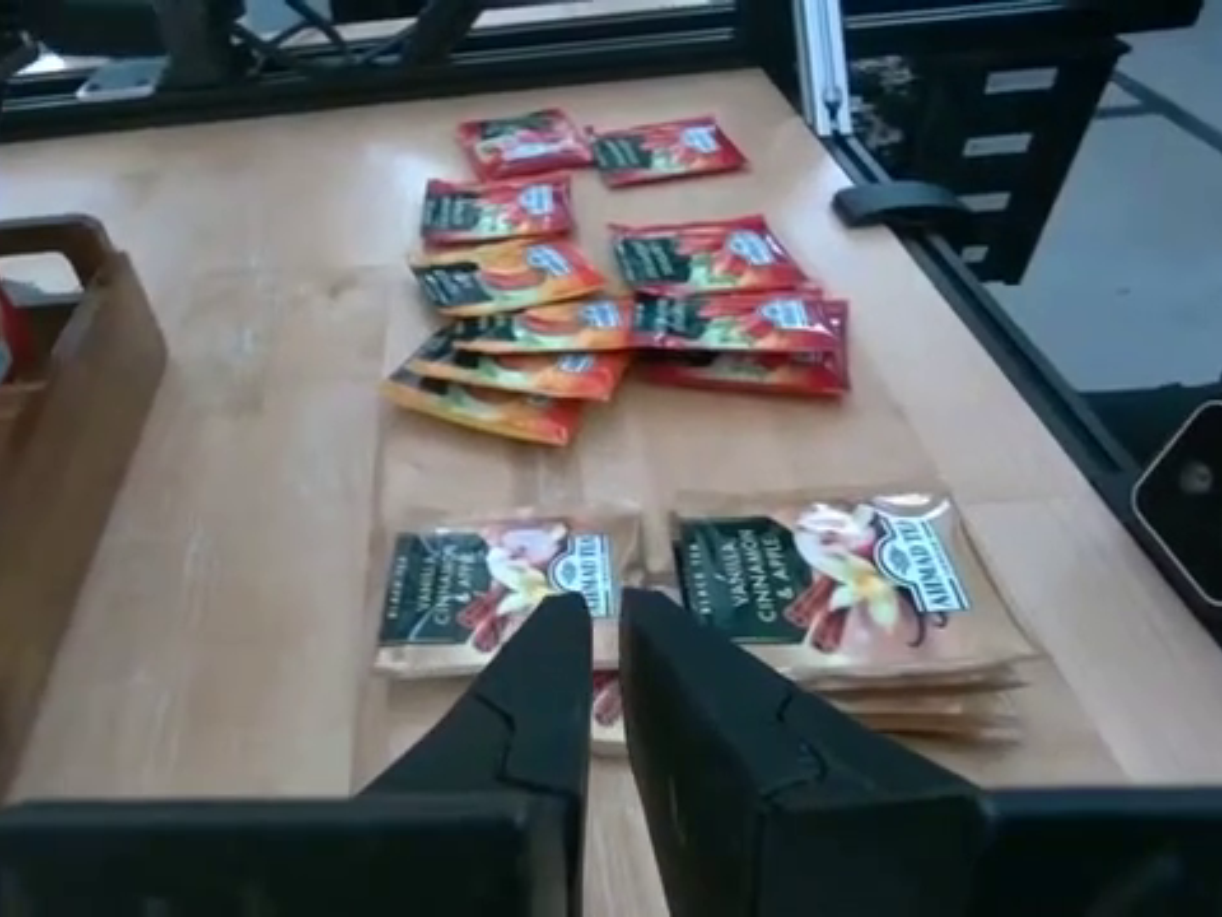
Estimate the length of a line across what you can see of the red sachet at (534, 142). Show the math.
Physical size ≈ 6.5 cm
Edge pixels: (467, 153), (580, 136)
Apparent size = sqrt((580 - 467)^2 + (153 - 136)^2) = 114 px
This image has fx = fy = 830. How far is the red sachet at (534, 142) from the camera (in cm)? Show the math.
Distance = focal length * physical size / apparent size = 830 * 6.5 / 114 = 47.3 cm
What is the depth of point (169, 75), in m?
0.531
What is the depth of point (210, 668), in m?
0.236
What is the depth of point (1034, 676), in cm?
21.5
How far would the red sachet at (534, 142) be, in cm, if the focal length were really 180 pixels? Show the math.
Distance = focal length * physical size / apparent size = 180 * 6.5 / 114 = 10.3 cm
